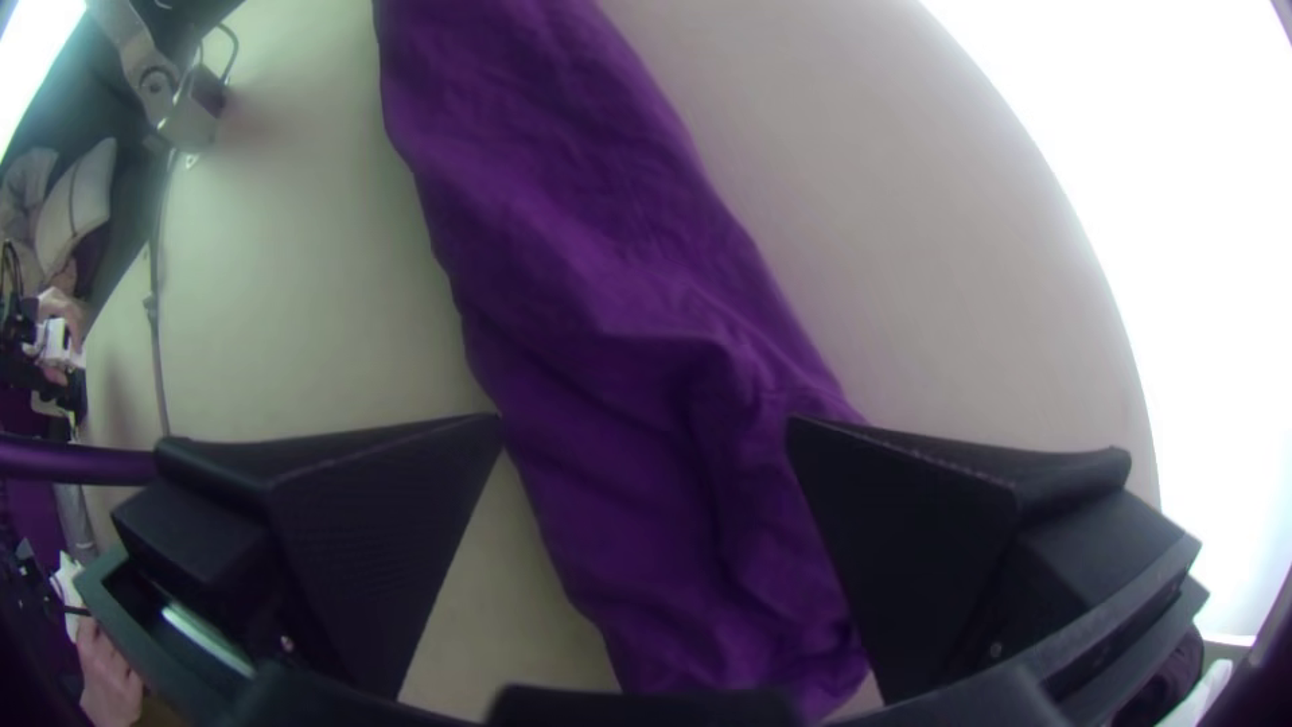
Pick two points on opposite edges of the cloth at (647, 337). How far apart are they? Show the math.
True size ≈ 13.7 cm
Edge pixels: (496, 402), (774, 284)
Apparent size = √((774 - 496)² + (402 - 284)²) = 302 px
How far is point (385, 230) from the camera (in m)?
0.248
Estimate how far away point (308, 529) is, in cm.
4.0
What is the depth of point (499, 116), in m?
0.228
